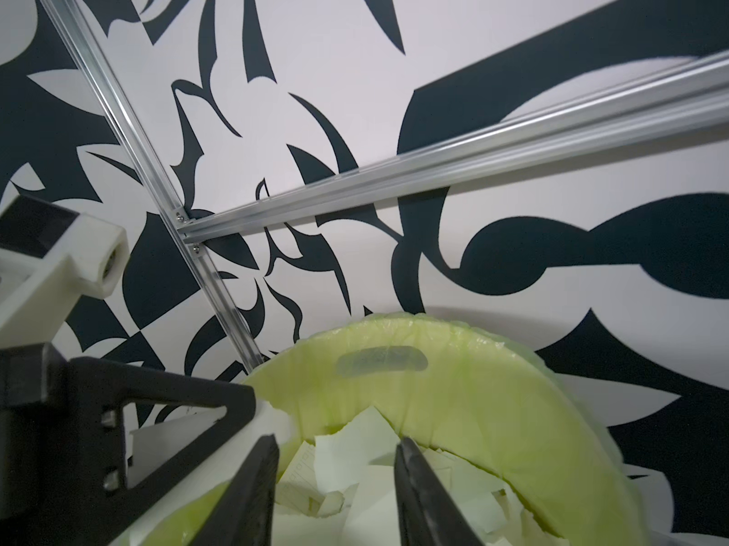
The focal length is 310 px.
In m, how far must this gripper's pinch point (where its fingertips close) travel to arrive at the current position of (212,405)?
0.073

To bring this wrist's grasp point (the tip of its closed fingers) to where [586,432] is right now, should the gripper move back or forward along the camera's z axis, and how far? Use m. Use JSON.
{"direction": "forward", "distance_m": 0.060}

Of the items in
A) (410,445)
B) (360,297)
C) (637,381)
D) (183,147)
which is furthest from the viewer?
(183,147)

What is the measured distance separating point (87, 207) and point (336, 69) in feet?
1.459

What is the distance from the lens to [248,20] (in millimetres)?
309

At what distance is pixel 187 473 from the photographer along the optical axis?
0.374 ft

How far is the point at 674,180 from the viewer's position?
0.222 metres

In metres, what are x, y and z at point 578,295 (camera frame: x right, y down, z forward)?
(0.191, 0.019, 0.288)

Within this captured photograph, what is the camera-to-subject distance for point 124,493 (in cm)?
10.2

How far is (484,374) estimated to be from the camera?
0.229m

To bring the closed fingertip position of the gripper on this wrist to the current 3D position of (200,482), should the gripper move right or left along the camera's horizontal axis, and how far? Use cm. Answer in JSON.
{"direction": "left", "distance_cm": 6.0}

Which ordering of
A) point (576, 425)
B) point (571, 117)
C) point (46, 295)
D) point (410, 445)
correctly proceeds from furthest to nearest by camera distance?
point (571, 117) > point (576, 425) > point (46, 295) > point (410, 445)

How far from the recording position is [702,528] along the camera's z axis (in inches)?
13.07

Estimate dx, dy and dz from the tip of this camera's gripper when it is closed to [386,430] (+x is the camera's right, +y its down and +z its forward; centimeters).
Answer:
(2.6, 9.1, 20.3)

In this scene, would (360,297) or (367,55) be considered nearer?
(367,55)

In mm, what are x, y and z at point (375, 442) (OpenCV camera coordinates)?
(9, 149, 288)

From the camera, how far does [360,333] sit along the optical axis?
0.269 metres

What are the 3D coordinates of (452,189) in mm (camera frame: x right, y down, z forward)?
(82, -74, 299)

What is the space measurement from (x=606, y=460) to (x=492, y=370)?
3.31 inches

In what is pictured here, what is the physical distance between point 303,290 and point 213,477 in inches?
14.42

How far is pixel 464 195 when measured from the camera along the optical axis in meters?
0.296

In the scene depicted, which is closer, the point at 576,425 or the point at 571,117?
the point at 576,425

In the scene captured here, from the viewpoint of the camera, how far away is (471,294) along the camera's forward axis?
0.343m

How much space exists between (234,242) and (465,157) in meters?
0.399

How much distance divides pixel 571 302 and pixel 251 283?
0.469 m

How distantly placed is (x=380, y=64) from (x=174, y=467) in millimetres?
300

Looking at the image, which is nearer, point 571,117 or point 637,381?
point 571,117
